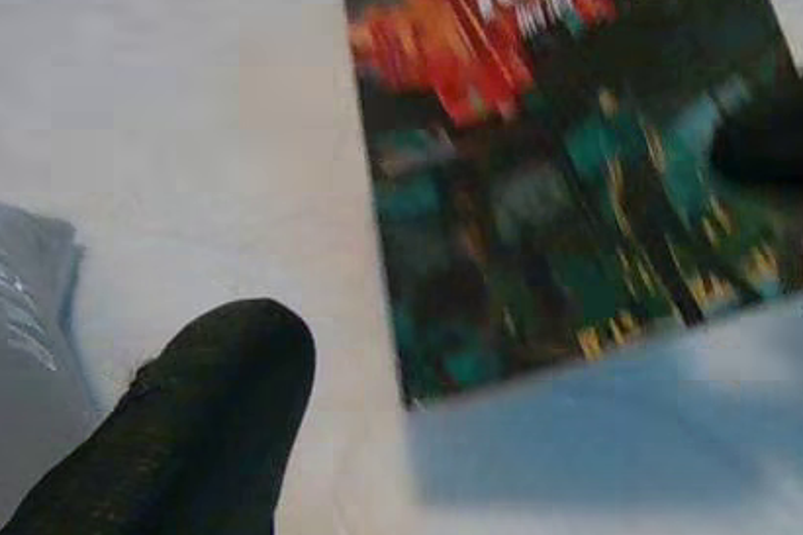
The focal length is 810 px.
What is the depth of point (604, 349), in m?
0.226
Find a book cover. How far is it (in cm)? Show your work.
Position in the image: (561, 16)
Endpoints: (366, 144), (773, 14)
Size in pixels = sqrt((773 - 366)^2 + (144 - 14)^2) = 427 px
True size: about 13.6 cm
Depth = focal length * true size / size in pixels = 810 * 13.6 / 427 = 25.8 cm
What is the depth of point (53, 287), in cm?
34.9
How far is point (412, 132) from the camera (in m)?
0.269
